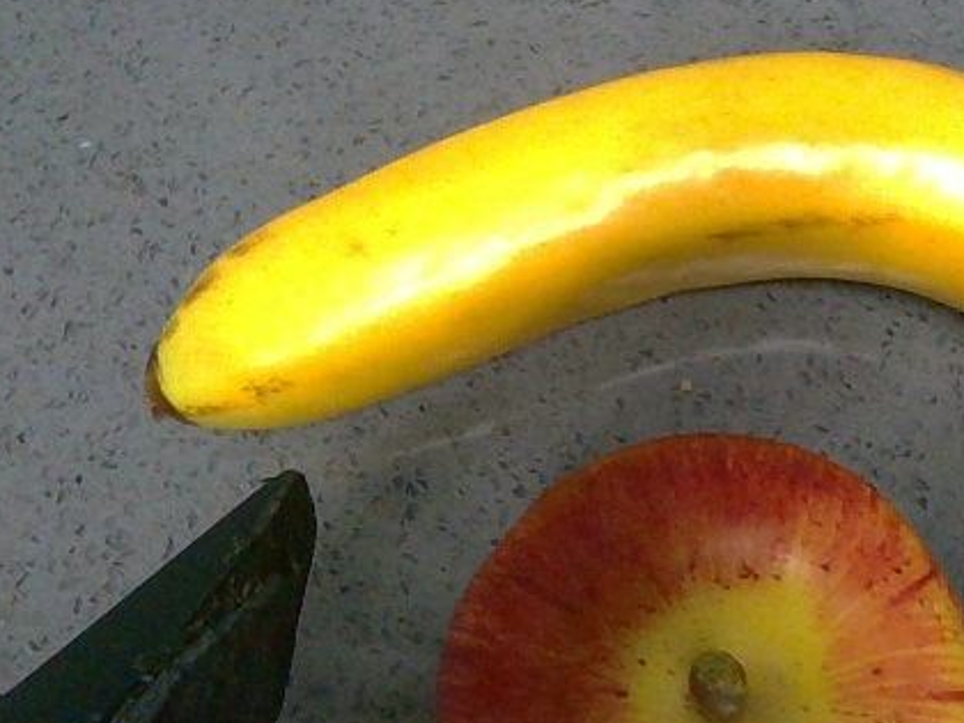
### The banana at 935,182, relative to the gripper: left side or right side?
Going by the photo, right.

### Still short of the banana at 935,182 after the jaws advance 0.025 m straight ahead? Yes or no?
Yes

